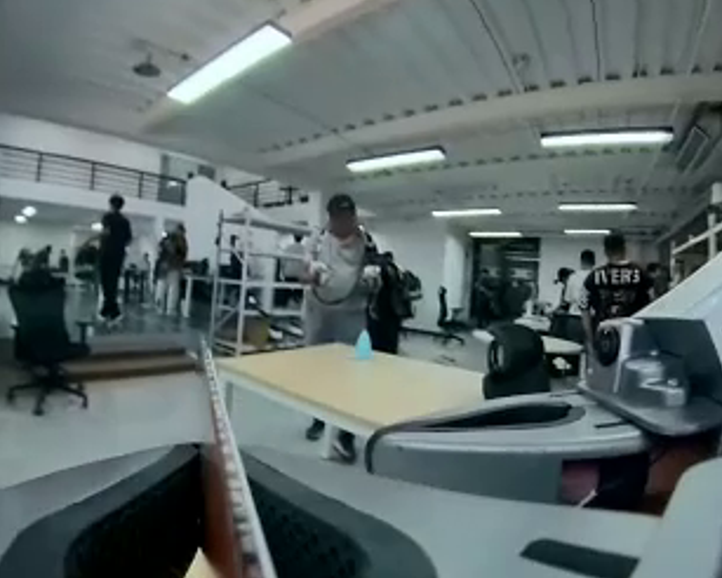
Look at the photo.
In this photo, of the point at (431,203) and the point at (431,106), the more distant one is the point at (431,203).
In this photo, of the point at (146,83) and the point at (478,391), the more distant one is the point at (146,83).
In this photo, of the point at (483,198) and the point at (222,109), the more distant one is the point at (483,198).
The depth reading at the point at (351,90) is 3.15 m.
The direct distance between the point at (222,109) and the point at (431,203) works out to 3.55 m.
